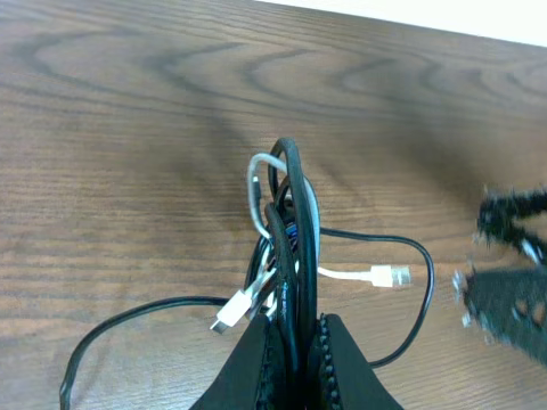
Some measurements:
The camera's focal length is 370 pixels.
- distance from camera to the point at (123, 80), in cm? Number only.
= 36.6
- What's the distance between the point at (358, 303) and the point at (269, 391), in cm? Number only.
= 31.4
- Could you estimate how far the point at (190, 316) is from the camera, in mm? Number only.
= 320
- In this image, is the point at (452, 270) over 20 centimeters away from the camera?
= Yes.
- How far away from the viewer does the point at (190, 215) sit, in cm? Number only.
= 34.5
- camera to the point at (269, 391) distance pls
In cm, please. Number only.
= 6.9
